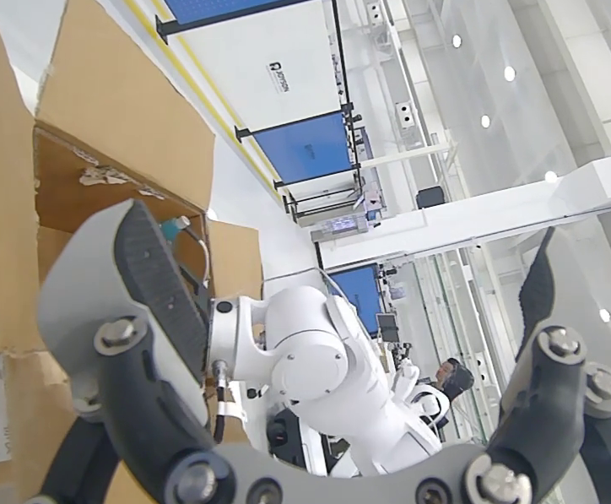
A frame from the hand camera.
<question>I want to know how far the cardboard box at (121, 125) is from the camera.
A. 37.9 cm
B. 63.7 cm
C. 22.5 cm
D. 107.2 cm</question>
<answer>A</answer>
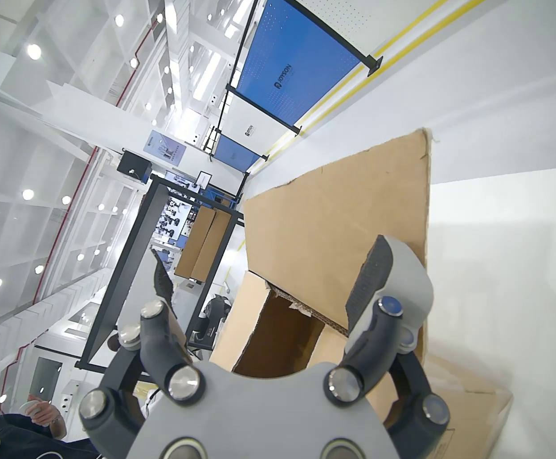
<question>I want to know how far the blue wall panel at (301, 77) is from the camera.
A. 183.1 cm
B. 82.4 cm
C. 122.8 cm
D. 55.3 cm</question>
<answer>A</answer>
